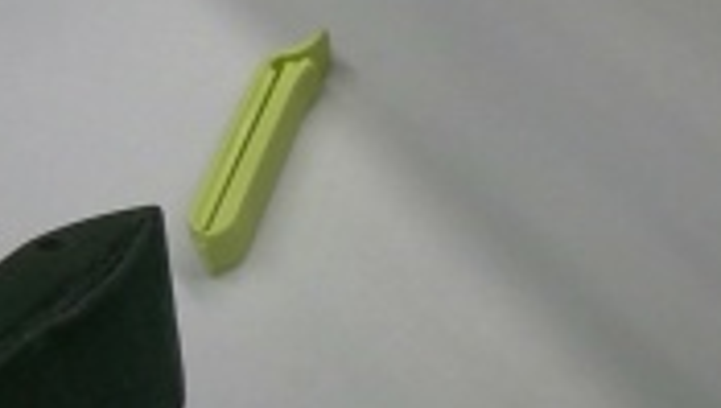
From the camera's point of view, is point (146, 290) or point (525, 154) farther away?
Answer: point (525, 154)
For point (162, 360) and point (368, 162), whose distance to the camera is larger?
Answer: point (368, 162)
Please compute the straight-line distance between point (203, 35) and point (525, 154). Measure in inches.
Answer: 3.6
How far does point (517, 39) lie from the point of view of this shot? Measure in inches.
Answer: 9.3
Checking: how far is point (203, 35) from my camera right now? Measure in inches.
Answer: 9.6
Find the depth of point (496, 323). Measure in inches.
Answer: 7.3
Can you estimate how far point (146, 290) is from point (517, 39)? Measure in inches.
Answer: 6.7
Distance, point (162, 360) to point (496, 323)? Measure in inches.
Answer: 4.2
